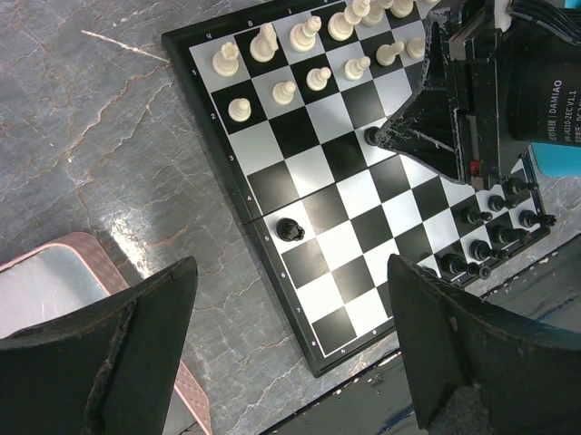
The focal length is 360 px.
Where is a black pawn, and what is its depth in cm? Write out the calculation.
Location: (289, 230)
Edge pixels: (276, 230), (304, 230)
Size in pixels = 304 - 276 = 28 px
Physical size ≈ 2.1 cm
Depth = focal length × physical size / size in pixels = 360 × 2.1 / 28 = 27.0 cm
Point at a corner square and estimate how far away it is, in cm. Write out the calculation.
Location: (222, 97)
Edge pixels: (230, 86), (247, 127)
Size in pixels = √((247 - 230)² + (127 - 86)²) = 44 px
Physical size ≈ 3.1 cm
Depth = focal length × physical size / size in pixels = 360 × 3.1 / 44 = 25.4 cm
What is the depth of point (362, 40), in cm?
28.0
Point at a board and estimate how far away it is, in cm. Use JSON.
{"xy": [297, 162], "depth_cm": 27.2}
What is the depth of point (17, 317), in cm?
23.3
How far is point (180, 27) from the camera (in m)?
0.26
